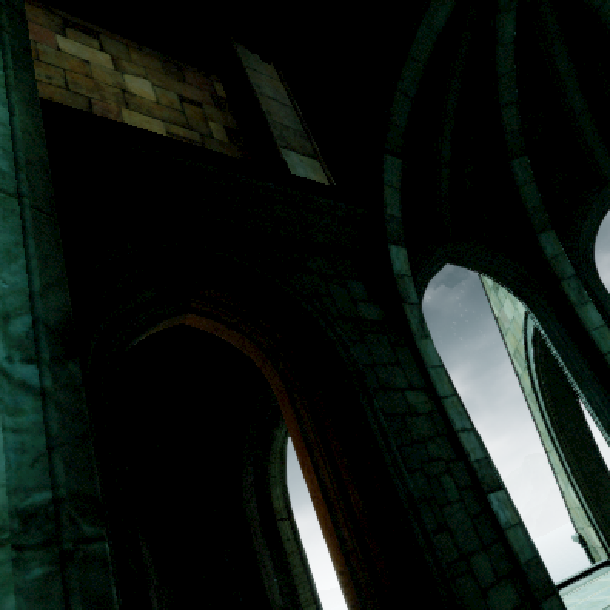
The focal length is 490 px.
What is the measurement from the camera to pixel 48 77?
5.74 meters

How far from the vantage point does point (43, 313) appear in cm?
88

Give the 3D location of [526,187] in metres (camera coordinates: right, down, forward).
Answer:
(3.75, -1.95, 7.89)

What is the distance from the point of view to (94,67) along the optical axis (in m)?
6.30

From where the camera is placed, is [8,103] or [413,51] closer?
[8,103]

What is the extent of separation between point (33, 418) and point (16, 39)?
38.0 inches

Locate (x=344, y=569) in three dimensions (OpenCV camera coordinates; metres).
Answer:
(0.40, 2.46, 4.42)

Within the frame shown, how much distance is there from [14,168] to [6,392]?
47 cm

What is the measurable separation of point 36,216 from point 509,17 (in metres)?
7.87

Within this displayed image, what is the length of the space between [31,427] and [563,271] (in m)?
8.36

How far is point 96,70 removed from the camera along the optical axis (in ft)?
20.6

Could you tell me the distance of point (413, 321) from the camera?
6.43 m

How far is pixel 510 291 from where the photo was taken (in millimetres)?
8426

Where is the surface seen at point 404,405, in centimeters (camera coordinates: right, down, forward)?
(119, 118, 551)

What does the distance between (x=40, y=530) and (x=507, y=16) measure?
827cm

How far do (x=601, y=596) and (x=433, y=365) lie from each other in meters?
4.72

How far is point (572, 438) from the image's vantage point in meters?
9.06

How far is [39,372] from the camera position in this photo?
79 cm

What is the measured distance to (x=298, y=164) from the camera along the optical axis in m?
6.45
